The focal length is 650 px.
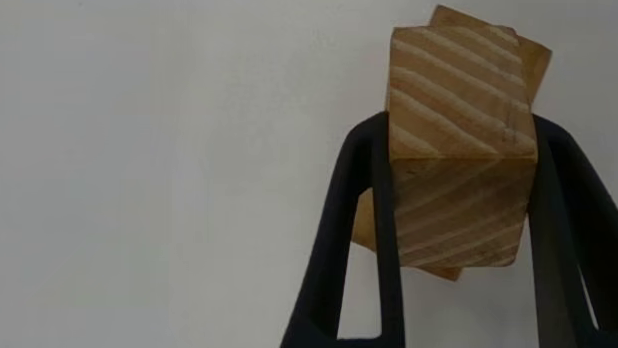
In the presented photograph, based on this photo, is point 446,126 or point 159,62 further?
point 159,62

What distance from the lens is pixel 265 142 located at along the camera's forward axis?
194 millimetres

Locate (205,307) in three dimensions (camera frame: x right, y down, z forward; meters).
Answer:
(-0.030, 0.040, 0.202)

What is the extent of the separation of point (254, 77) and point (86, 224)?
0.067 metres

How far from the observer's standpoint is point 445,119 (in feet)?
0.378

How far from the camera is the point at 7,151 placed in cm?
20.6

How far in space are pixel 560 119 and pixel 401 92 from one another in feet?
0.271

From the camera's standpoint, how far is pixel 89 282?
20.6cm

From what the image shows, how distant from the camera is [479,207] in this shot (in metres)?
0.119

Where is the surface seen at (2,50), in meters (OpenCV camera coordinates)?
(-0.087, -0.036, 0.202)

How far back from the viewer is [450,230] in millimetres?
125

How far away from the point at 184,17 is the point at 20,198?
0.073 metres

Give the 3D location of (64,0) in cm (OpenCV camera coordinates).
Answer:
(-6.9, -5.0, 19.8)

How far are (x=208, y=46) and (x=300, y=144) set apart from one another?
0.039 meters

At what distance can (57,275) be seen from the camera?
0.681ft

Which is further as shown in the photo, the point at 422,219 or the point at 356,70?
the point at 356,70

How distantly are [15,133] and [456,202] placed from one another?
0.467 ft

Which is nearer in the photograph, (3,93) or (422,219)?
(422,219)

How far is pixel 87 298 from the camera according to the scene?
207mm

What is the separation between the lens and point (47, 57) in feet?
0.658
